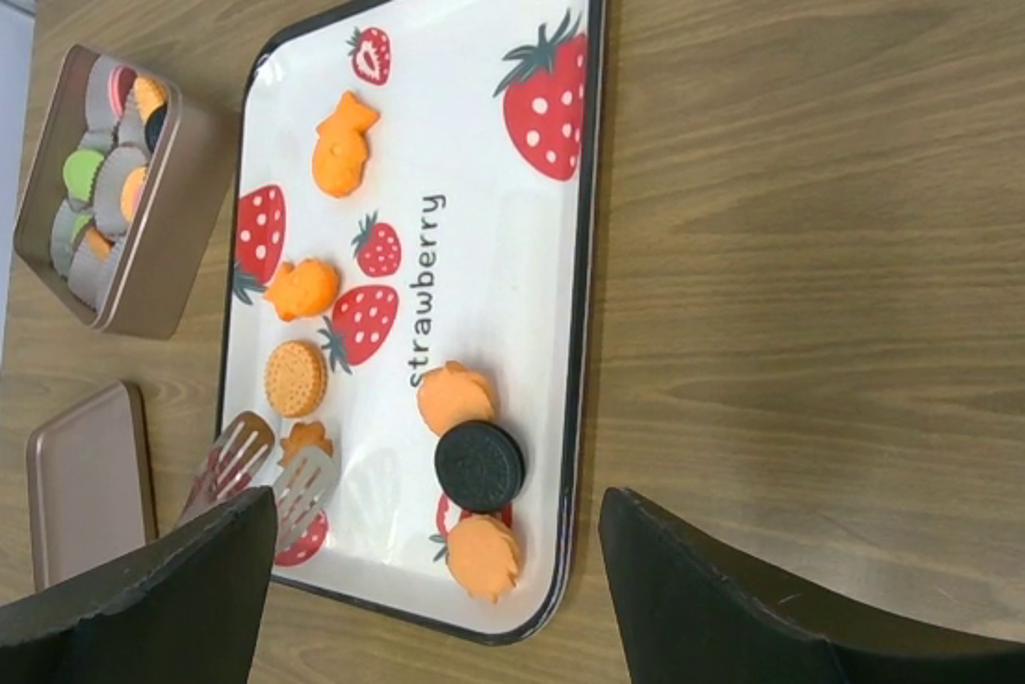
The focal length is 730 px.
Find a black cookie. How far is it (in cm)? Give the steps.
Location: (478, 456)
Edge pixels: (446, 434), (512, 499)
Span in pixels = sqrt((512 - 446)^2 + (499 - 434)^2) = 93 px
Actual span ≈ 4.5 cm
Distance = focal length * actual span / span in pixels = 730 * 4.5 / 93 = 35.3 cm
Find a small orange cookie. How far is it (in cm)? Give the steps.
Location: (296, 372)
Edge pixels: (296, 341), (296, 417)
Span in pixels = 417 - 341 = 76 px
Actual span ≈ 4.7 cm
Distance = focal length * actual span / span in pixels = 730 * 4.7 / 76 = 45.1 cm
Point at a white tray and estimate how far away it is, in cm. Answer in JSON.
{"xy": [494, 233], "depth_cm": 37.8}
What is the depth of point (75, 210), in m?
0.61
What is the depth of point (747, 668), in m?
0.08
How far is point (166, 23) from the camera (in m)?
0.60
